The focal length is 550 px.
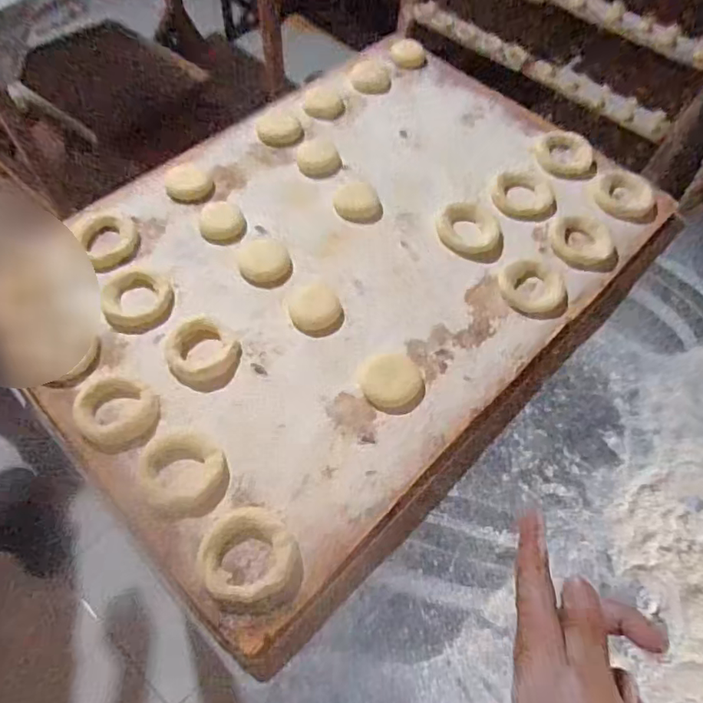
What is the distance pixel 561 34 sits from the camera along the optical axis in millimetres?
1505

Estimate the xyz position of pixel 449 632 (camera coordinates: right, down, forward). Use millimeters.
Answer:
(69, 198, 387)

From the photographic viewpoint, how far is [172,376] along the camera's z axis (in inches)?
18.03

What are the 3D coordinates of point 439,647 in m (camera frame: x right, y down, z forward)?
(0.061, 0.206, 0.381)

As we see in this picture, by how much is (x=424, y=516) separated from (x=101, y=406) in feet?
0.897

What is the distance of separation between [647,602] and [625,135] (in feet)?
4.869

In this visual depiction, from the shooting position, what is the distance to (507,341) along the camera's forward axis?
1.596 ft

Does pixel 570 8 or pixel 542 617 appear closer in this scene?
pixel 542 617

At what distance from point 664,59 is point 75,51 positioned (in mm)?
1575

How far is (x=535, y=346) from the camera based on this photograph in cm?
48.7

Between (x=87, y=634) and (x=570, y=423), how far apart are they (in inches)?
45.20

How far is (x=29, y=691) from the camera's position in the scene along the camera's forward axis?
3.804 feet

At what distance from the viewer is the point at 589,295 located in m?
0.526

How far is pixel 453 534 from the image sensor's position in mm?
425

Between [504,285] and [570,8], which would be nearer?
[504,285]

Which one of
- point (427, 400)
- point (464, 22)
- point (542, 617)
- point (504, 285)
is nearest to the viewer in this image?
point (542, 617)

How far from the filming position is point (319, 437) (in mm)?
441

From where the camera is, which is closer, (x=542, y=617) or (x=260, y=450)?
(x=542, y=617)

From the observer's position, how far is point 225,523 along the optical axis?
387 mm

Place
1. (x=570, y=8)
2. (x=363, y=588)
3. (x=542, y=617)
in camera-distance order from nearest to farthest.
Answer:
(x=542, y=617)
(x=363, y=588)
(x=570, y=8)

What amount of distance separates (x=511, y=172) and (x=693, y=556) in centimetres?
39.8

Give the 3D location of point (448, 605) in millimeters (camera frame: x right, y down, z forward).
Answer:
(70, 184, 397)

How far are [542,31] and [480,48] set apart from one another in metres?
0.199
